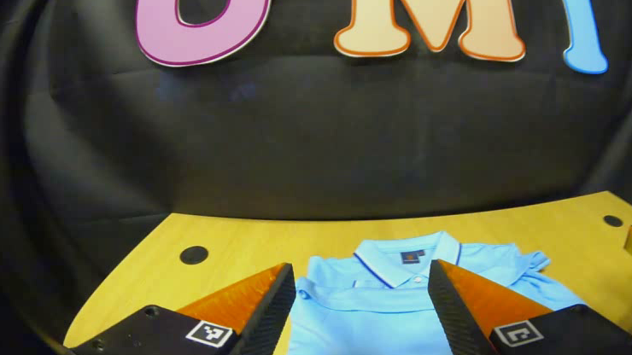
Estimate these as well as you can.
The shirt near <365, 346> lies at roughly 23.8cm from the camera.
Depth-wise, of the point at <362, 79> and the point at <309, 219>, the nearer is the point at <362, 79>.
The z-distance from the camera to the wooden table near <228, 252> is 43.2cm.
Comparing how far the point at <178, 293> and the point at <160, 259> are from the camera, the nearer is the point at <178, 293>.
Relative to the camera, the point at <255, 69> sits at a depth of 37.7cm.
